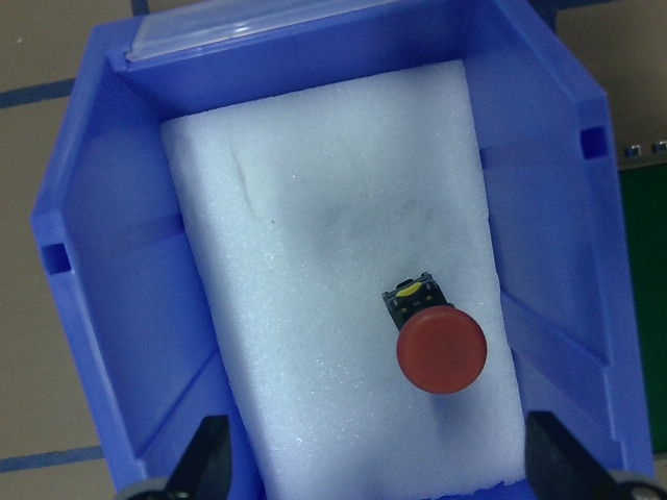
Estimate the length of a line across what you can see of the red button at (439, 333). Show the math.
Physical size ≈ 3.5 cm
Edges: (396, 349), (474, 320)
Apparent size = sqrt((474 - 396)^2 + (349 - 320)^2) = 83 px
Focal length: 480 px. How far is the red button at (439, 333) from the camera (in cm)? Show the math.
Distance = focal length * physical size / apparent size = 480 * 3.5 / 83 = 20.2 cm
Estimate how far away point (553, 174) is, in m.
0.187
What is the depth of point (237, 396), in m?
0.287
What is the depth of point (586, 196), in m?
0.167
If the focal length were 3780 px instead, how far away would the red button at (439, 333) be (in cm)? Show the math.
Distance = focal length * physical size / apparent size = 3780 * 3.5 / 83 = 159.4 cm
